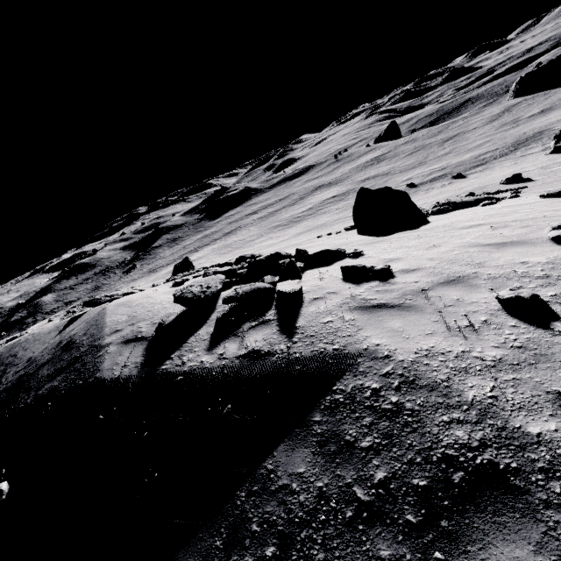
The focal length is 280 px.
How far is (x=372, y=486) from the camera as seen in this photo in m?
2.84

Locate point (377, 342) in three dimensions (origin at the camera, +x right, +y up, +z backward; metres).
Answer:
(1.48, -0.94, -4.28)

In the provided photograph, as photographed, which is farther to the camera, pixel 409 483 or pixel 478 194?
pixel 478 194

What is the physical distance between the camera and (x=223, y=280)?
8.45m

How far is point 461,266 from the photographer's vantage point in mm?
6266

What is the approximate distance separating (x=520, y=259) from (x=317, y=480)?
6.11 m

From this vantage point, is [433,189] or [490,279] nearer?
[490,279]

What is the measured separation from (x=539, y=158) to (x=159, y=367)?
128 ft

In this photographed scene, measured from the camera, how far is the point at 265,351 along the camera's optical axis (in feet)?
16.2

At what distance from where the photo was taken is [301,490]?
310cm

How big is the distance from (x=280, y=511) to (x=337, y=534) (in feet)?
2.14

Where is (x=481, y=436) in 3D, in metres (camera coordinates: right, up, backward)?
(2.00, -1.55, -2.78)

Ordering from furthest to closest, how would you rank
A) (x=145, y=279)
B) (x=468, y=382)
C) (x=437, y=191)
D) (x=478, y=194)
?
(x=145, y=279) → (x=437, y=191) → (x=478, y=194) → (x=468, y=382)

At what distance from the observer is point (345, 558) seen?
8.22 ft

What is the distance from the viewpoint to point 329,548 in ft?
8.57

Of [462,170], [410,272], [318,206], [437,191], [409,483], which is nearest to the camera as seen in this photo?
[409,483]

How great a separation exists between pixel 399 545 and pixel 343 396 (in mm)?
1547

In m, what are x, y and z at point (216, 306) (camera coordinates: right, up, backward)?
(-1.72, -0.69, -7.51)

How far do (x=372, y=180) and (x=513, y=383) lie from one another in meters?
59.8

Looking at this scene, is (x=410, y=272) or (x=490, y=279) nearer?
(x=490, y=279)

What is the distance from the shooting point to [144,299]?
10383mm

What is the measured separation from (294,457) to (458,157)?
5416 cm

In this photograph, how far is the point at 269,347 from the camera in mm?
5000
